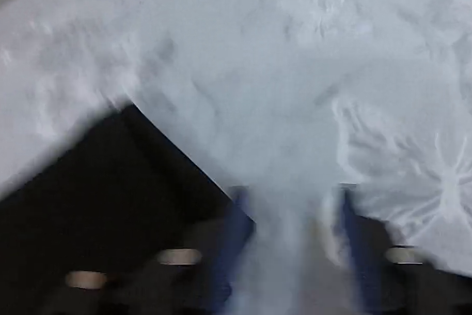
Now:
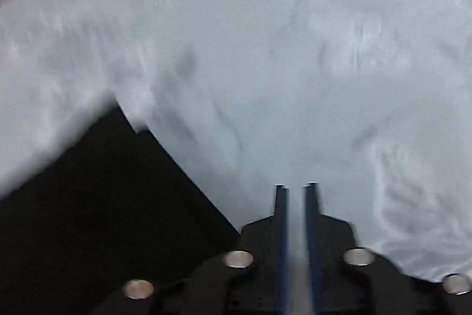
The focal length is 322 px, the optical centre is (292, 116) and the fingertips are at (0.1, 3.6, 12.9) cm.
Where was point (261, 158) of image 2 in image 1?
[235, 120]
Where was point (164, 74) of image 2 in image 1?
[148, 60]
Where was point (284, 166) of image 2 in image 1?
[256, 125]
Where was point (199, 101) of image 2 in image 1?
[179, 79]
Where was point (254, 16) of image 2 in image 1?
[226, 0]
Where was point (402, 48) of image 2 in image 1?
[364, 17]
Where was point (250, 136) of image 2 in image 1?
[225, 103]
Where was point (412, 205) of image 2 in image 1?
[374, 152]
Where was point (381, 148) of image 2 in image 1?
[343, 103]
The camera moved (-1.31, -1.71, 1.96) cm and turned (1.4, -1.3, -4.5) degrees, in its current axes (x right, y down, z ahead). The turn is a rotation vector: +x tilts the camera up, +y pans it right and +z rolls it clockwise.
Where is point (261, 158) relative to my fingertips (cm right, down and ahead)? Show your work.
In image 1: (235, 120)
Lens distortion: small
Corrected for the turn = (235, 120) rotated by (-1.4, 1.3, 4.5) degrees = (242, 124)
Disparity in y = 124 − 158 = -34 px
Pixels from centre = 124 − 116 = 8 px
Depth = (focal length × move down − pixels from centre × move ahead) ÷ disparity = (322 × (-1.71) − 8 × 1.96) ÷ (-34) = (-550.62 − 15.68) ÷ (-34) = -566.3 ÷ (-34) = 16.7 cm
Right of the camera = (x − centre x) × depth ÷ focal length = (261 − 292) × 16.7 ÷ 322 = -1.6 cm
Down from the camera = (y − centre y) × depth ÷ focal length = (158 − 116) × 16.7 ÷ 322 = 2.2 cm
From the fingertips = (right, down, depth) − fingertips = (-1.6, 2.2, 16.7) − (0.1, 3.6, 12.9) = (-1.7, -1.4, 3.8) cm
Between the fingers? no
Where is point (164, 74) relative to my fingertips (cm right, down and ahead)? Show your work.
In image 1: (148, 60)
Lens distortion: too large to triangulate
Depth ≈ 21.2 cm
Right of the camera ≈ -8.9 cm
Down from the camera ≈ -2.9 cm
From the fingertips = (right, down, depth) − fingertips = (-8.9, -2.9, 21.2) − (0.1, 3.6, 12.9) = (-9.0, -6.5, 8.3) cm
Between the fingers? no
